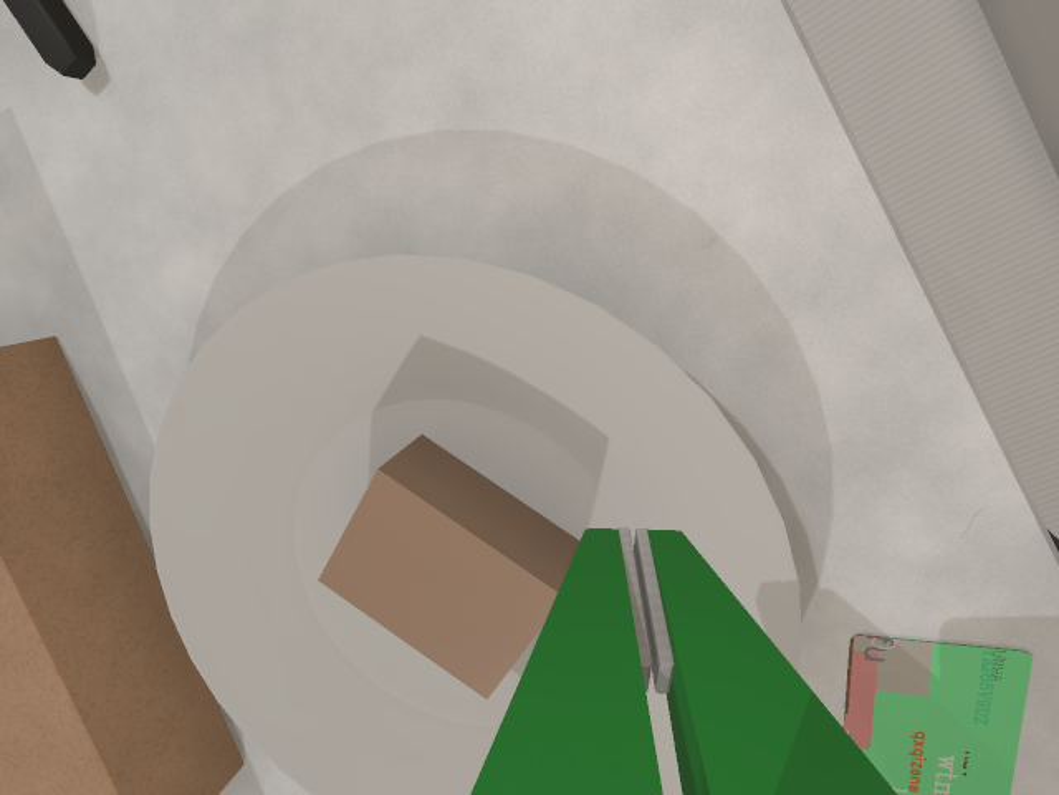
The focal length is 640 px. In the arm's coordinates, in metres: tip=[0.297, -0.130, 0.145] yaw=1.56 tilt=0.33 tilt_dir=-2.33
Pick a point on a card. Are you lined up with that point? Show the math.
Card: pixel (937, 713)
Going straight down, the gripper lands at: (662, 407)
Error right in the image ≈ 0.099 m
Error up in the image ≈ -0.107 m
Image right, in the arm's axes = (cos(yaw), sin(yaw)) = (cos(1.56), sin(1.56)) = (0.011, 1.000)
Image up, in the arm's axes = (-sin(yaw), cos(yaw)) = (-1.000, 0.011)
Move = error right × image right + error up × image up = 0.099 × (0.011, 1.000) + (-0.107) × (-1.000, 0.011) = (0.108, 0.098) m
New position = tip + move = (0.297, -0.130) + (0.108, 0.098) = (0.405, -0.032) m
Length of the move = √(0.108² + 0.098²) = 0.146 m
Lined up (within 0.02 m)? 0.146 ≥ 0.02, so no
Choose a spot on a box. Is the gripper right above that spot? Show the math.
Box: pixel (86, 613)
Going straight down, the gripper lands at: (662, 407)
Error right in the image ≈ -0.229 m
Error up in the image ≈ -0.106 m
Image right, in the arm's axes = (cos(yaw), sin(yaw)) = (cos(1.56), sin(1.56)) = (0.011, 1.000)
Image up, in the arm's axes = (-sin(yaw), cos(yaw)) = (-1.000, 0.011)
Move = error right × image right + error up × image up = -0.229 × (0.011, 1.000) + (-0.106) × (-1.000, 0.011) = (0.103, -0.230) m
New position = tip + move = (0.297, -0.130) + (0.103, -0.230) = (0.400, -0.360) m
Length of the move = √(0.103² + (-0.230)²) = 0.252 m
Lined up (within 0.02 m)? 0.252 ≥ 0.02, so no
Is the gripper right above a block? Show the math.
Block: pixel (450, 563)
Going straight down, the gripper lands at: (662, 407)
Error right in the image ≈ -0.064 m
Error up in the image ≈ -0.055 m
Image right, in the arm's axes = (cos(yaw), sin(yaw)) = (cos(1.56), sin(1.56)) = (0.011, 1.000)
Image up, in the arm's axes = (-sin(yaw), cos(yaw)) = (-1.000, 0.011)
Move = error right × image right + error up × image up = -0.064 × (0.011, 1.000) + (-0.055) × (-1.000, 0.011) = (0.054, -0.065) m
New position = tip + move = (0.297, -0.130) + (0.054, -0.065) = (0.351, -0.195) m
Length of the move = √(0.054² + (-0.065)²) = 0.085 m
Lined up (within 0.02 m)? 0.085 ≥ 0.02, so no
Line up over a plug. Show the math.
Plug: pixel (55, 35)
Going straight down, the gripper lands at: (662, 407)
Error right in the image ≈ -0.220 m
Error up in the image ≈ 0.115 m
Image right, in the arm's axes = (cos(yaw), sin(yaw)) = (cos(1.56), sin(1.56)) = (0.011, 1.000)
Image up, in the arm's axes = (-sin(yaw), cos(yaw)) = (-1.000, 0.011)
Move = error right × image right + error up × image up = -0.220 × (0.011, 1.000) + 0.115 × (-1.000, 0.011) = (-0.117, -0.219) m
New position = tip + move = (0.297, -0.130) + (-0.117, -0.219) = (0.180, -0.349) m
Length of the move = √((-0.117)² + (-0.219)²) = 0.248 m
Lined up before the move (within 0.02 m)? 0.248 ≥ 0.02, so no
